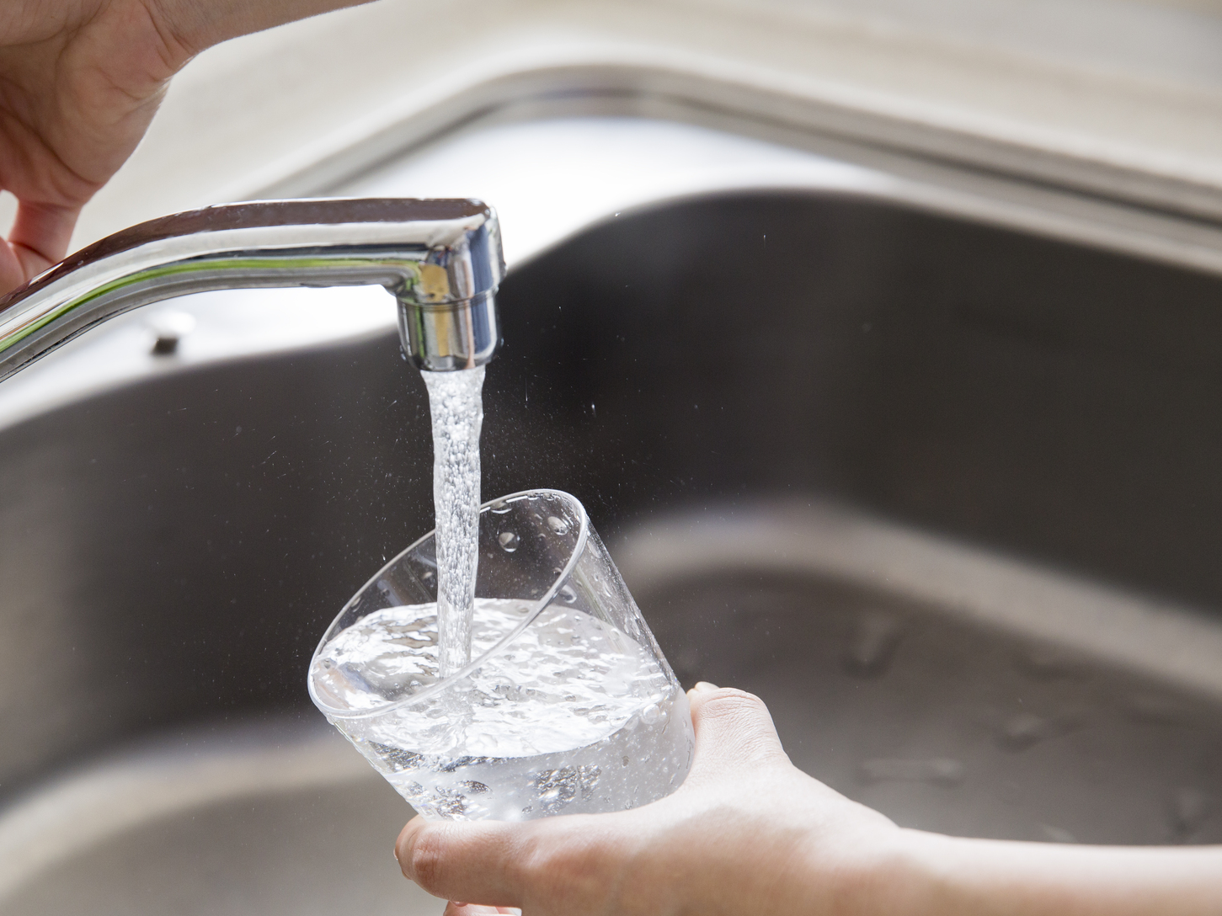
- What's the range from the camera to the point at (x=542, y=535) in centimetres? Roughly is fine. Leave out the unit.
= 57
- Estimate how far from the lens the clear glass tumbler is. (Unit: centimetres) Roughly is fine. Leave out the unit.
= 51
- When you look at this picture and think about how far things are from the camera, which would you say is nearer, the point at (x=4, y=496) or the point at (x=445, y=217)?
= point at (x=445, y=217)
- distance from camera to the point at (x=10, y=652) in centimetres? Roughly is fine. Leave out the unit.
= 73
